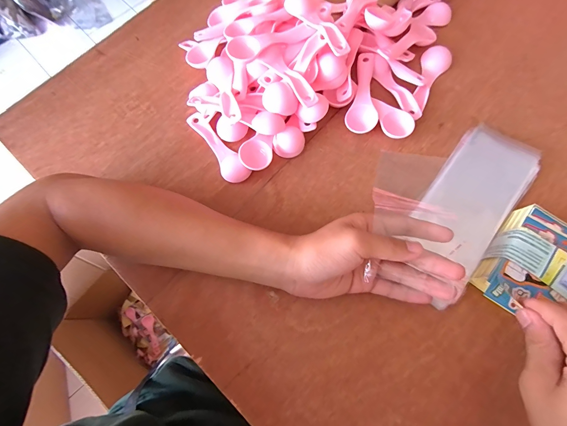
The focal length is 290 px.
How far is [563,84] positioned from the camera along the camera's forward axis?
1.181 ft

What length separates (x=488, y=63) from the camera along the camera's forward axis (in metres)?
0.38

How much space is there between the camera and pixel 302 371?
264 millimetres

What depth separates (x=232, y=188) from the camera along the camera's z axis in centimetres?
32.5

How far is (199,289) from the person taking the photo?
0.955 ft

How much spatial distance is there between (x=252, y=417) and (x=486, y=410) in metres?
0.20

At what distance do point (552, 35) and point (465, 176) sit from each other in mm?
264

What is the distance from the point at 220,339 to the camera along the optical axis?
27.4cm

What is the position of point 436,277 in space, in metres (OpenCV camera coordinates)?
(0.127, 0.053, 0.237)

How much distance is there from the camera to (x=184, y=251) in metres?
0.25

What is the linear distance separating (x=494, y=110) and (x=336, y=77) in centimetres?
20.0

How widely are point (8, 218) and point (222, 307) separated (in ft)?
0.65

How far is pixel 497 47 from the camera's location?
38.6cm

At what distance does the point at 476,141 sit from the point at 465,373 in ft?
0.78

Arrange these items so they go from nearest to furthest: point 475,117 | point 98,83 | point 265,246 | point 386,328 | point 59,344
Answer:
point 265,246, point 386,328, point 475,117, point 98,83, point 59,344

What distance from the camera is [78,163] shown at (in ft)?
1.15

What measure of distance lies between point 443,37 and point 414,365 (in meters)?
0.41

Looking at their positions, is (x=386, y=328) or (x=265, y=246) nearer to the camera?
(x=265, y=246)

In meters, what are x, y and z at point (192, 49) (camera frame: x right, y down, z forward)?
(-0.115, -0.204, 0.363)

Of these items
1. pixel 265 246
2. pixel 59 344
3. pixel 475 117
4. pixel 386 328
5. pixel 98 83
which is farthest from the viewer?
pixel 59 344

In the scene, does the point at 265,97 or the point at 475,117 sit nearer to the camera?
the point at 265,97

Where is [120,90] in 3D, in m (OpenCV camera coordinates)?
(-0.218, -0.163, 0.382)

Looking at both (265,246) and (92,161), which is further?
(92,161)
